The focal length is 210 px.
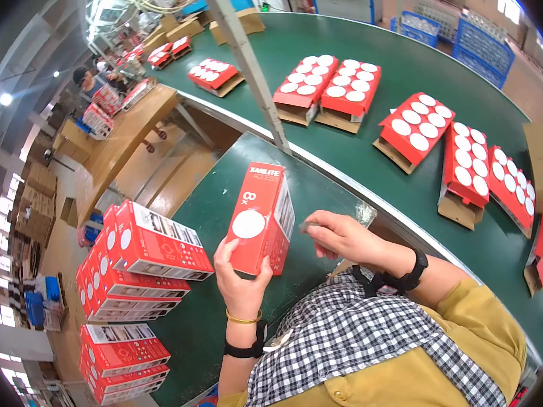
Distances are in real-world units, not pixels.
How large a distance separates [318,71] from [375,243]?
2.639 ft

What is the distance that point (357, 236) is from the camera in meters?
0.278

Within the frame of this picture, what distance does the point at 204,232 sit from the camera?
2.299ft

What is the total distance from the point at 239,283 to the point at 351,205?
436mm

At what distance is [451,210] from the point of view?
0.510m

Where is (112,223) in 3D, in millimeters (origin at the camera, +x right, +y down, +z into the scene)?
(-423, 53, 433)

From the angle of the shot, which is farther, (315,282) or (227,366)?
(315,282)

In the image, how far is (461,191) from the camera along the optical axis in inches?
17.83

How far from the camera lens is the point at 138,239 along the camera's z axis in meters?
0.400

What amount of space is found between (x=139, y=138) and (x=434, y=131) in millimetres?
1578

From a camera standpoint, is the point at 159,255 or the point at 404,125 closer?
the point at 159,255

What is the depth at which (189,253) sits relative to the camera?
580mm

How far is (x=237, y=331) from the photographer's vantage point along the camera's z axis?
302 mm

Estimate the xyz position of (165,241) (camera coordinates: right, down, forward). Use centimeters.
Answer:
(-28.3, 10.3, 50.1)

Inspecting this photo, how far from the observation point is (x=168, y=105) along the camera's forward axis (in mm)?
1169

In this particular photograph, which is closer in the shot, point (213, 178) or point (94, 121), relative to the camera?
point (213, 178)

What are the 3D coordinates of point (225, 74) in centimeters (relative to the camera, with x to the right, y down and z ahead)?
(-25.0, -70.4, 95.7)

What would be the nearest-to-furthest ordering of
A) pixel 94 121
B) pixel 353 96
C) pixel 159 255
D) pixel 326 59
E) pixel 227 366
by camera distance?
pixel 227 366
pixel 159 255
pixel 353 96
pixel 326 59
pixel 94 121

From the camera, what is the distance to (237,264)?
298 millimetres

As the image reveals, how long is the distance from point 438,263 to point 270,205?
29.2 cm

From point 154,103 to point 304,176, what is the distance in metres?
1.302

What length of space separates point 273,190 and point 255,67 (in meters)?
0.325

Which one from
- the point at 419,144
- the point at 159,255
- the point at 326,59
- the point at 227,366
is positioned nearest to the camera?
the point at 227,366
